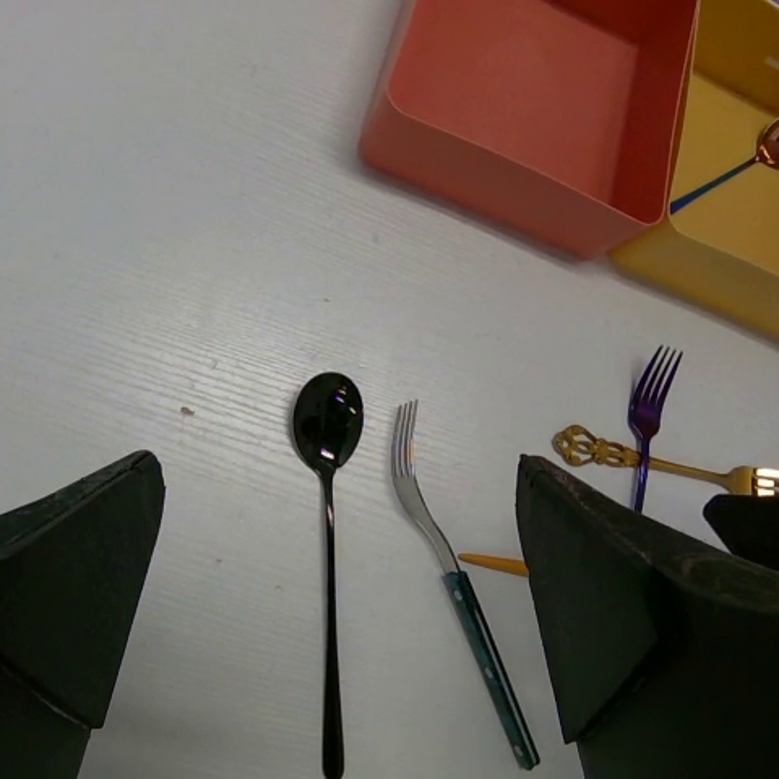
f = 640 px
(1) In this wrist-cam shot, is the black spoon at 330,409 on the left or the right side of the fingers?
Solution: left
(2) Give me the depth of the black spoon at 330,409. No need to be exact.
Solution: 34 centimeters
